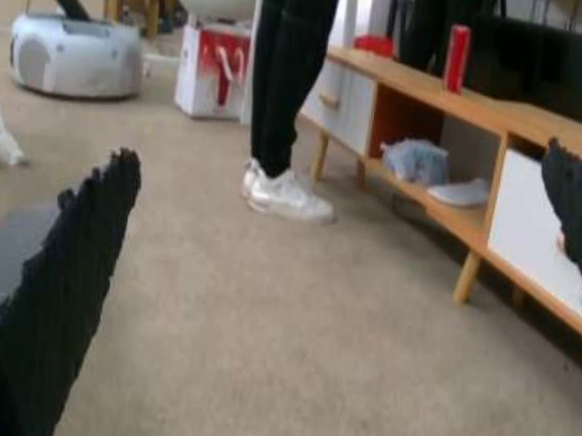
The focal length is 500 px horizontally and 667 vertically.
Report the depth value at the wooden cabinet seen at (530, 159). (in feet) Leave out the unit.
3.4
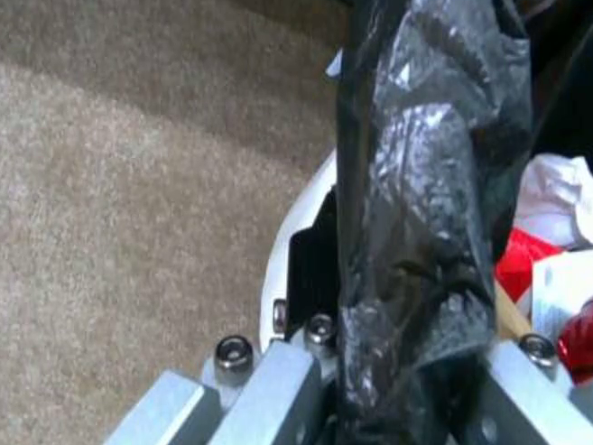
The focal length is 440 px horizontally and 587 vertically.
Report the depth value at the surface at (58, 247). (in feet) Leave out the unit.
1.2
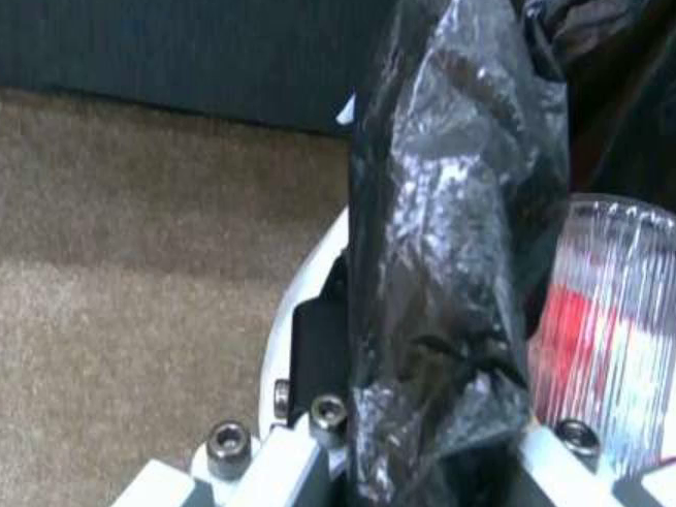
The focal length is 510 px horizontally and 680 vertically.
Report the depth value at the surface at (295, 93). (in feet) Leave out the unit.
1.0
